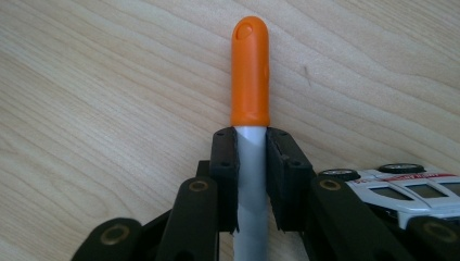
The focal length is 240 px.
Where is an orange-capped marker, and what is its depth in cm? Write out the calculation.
Pixel: (250, 76)
Edges: (250, 16), (250, 125)
Span in pixels = 125 − 16 = 109 px
Real span ≈ 3.9 cm
Depth = focal length × real span / span in pixels = 240 × 3.9 / 109 = 8.6 cm
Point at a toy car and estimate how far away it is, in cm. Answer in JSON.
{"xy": [400, 188], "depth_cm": 7.1}
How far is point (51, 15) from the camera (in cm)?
11.3
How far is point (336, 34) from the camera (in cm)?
11.3
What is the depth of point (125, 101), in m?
0.112
